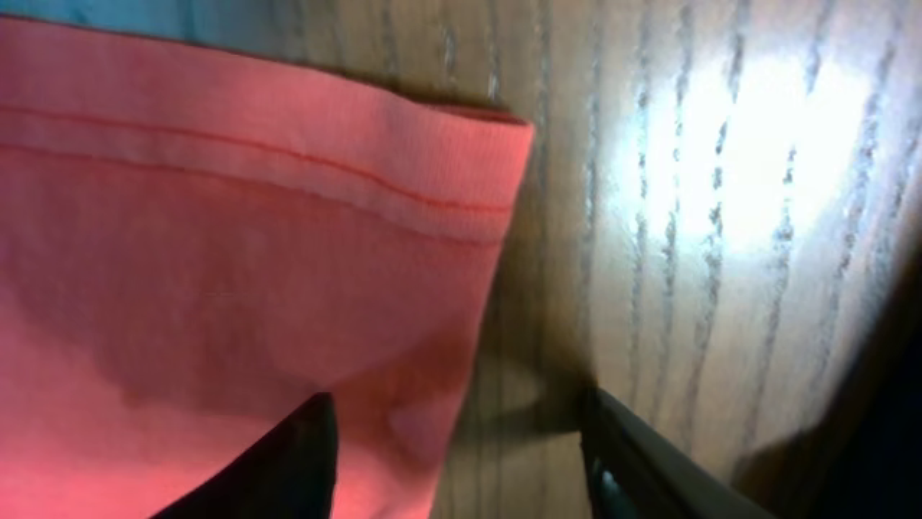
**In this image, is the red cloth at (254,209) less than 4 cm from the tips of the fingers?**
no

